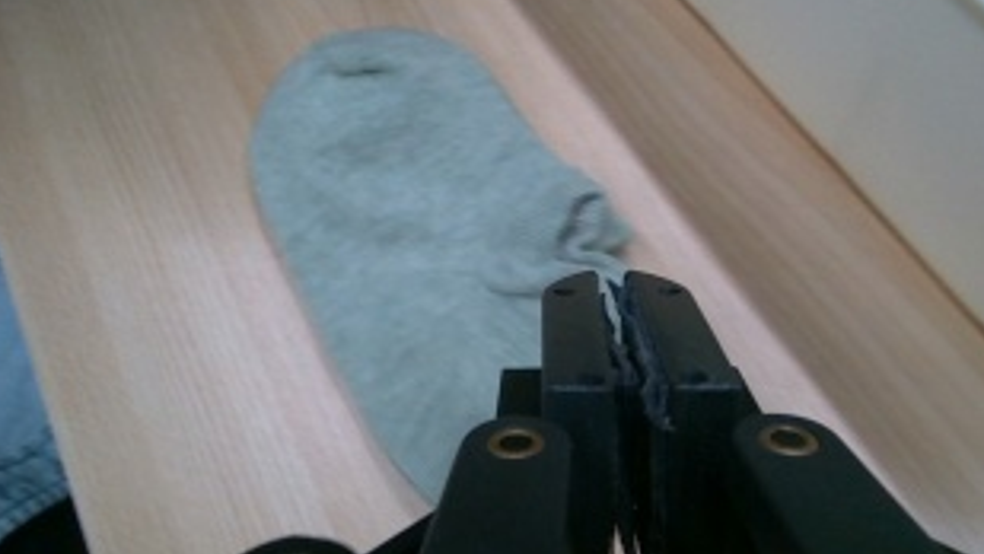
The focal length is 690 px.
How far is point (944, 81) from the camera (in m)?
0.135
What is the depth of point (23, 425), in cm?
25.7
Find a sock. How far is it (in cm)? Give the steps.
Location: (428, 218)
Endpoints: (315, 327), (523, 125)
Apparent size = √((523 - 315)² + (327 - 125)²) = 290 px
True size ≈ 8.2 cm
Depth = focal length × true size / apparent size = 690 × 8.2 / 290 = 19.5 cm
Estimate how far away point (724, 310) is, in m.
0.180
